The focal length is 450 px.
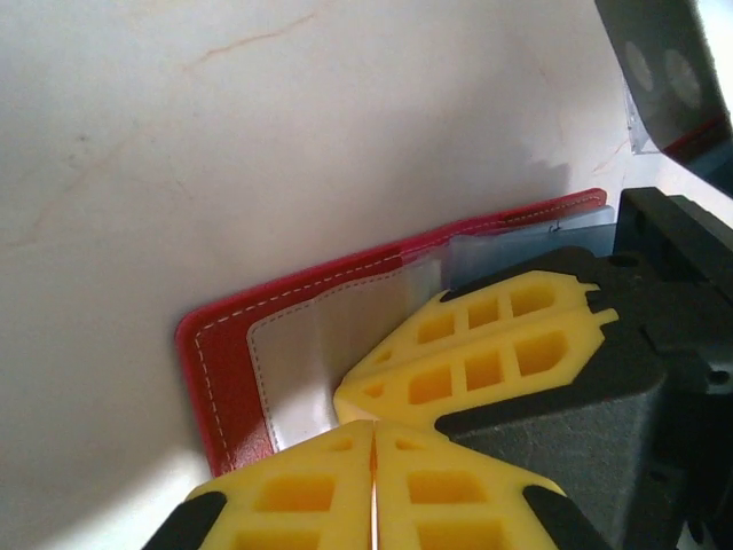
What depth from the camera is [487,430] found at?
7.5 centimetres

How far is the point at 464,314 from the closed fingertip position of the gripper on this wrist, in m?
0.039

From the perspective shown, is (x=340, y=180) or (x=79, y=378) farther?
(x=340, y=180)

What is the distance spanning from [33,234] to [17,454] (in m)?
0.037

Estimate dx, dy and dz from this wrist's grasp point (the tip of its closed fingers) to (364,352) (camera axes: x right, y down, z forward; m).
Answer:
(-0.002, -0.014, 0.028)

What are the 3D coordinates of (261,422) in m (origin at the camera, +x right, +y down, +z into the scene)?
(-0.024, 0.034, 0.103)

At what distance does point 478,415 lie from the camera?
7.9 cm

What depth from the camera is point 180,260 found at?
8.3cm

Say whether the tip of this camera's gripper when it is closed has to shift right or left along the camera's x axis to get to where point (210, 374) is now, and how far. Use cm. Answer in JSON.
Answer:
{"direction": "left", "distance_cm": 3.4}

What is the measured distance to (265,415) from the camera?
4.07 inches

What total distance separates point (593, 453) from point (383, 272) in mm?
63

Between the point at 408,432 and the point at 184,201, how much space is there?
58 mm

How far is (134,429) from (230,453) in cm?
2.3

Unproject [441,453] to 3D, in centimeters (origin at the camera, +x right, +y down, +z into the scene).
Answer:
(1.2, 2.9, 7.4)

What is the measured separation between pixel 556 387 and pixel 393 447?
29 mm

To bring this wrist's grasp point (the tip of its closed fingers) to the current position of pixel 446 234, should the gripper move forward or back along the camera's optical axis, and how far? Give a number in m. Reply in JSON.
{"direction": "forward", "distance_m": 0.039}

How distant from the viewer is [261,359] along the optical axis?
3.92 inches

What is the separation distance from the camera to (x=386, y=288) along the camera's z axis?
0.121 m

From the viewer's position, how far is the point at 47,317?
0.071 meters

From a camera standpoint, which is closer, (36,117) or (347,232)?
(36,117)

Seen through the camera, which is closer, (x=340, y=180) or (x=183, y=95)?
(x=183, y=95)

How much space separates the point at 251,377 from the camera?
3.89 inches

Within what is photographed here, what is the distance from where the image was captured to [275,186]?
92 mm

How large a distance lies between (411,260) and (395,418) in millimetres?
49

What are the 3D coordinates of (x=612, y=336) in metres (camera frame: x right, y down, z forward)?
(0.044, 0.011, 0.080)
